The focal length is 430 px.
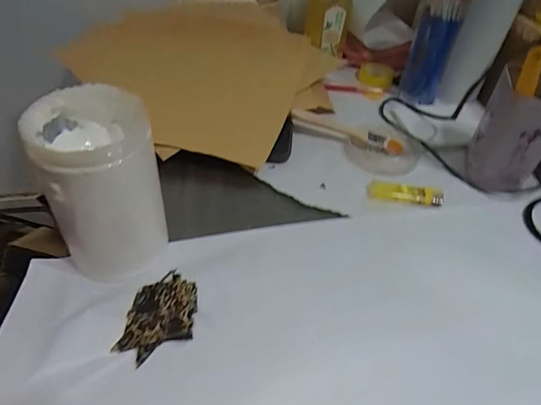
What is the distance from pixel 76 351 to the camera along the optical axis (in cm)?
31.0

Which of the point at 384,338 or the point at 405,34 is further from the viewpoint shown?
the point at 405,34

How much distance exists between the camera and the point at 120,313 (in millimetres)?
329

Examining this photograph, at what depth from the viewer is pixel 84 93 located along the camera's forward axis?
0.311 meters

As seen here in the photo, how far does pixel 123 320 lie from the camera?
1.072 ft

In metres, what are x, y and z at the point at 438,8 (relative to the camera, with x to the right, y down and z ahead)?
(0.198, -0.229, 0.500)

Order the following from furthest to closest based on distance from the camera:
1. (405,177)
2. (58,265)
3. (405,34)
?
(405,34), (405,177), (58,265)

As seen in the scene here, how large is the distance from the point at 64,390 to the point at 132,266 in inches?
4.29

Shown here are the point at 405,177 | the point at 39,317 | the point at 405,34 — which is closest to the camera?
the point at 39,317

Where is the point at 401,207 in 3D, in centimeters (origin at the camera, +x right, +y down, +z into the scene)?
(13.7, 0.6, 44.5)

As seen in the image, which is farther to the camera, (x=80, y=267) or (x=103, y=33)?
(x=103, y=33)

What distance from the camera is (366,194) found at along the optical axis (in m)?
0.456

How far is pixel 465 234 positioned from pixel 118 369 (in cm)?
31.7

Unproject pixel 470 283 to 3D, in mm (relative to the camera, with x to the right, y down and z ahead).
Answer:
(170, 69, 363)

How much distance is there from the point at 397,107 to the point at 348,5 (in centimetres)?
17.3

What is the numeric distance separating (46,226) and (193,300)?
0.677 metres

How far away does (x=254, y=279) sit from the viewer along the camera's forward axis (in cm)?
36.4

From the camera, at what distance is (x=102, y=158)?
27.1cm

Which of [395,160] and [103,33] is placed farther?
[103,33]

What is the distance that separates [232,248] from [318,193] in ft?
0.410

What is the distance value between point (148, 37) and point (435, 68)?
16.83 inches

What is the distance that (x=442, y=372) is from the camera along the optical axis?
1.092ft

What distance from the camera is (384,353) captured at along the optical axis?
339 mm
